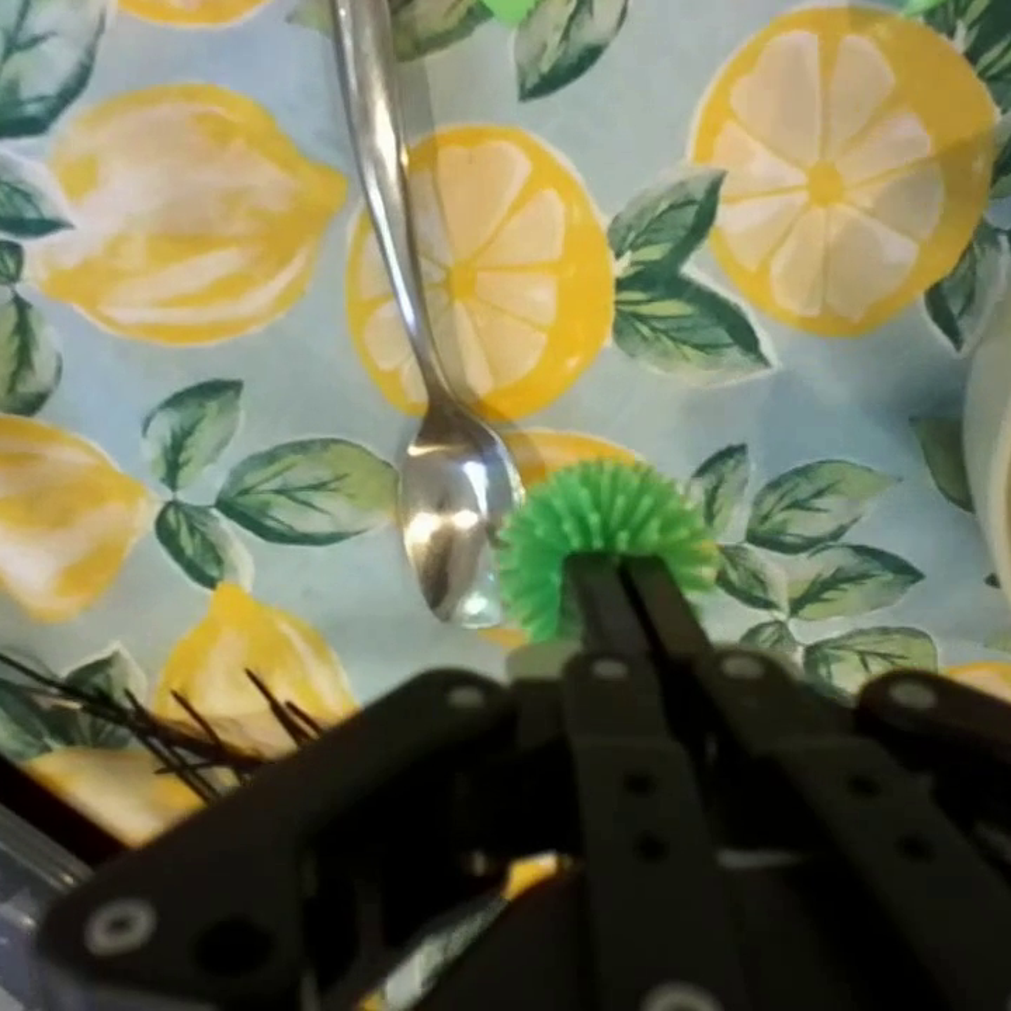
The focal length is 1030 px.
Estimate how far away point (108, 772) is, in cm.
33.3
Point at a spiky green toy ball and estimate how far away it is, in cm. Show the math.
Location: (604, 507)
Opposite edges: (498, 572), (697, 510)
Size in pixels = √((697 − 498)² + (572 − 510)²) = 208 px
Real size ≈ 3.7 cm
Distance = focal length × real size / size in pixels = 1030 × 3.7 / 208 = 18.3 cm
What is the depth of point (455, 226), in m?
0.27
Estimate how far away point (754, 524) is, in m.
0.30
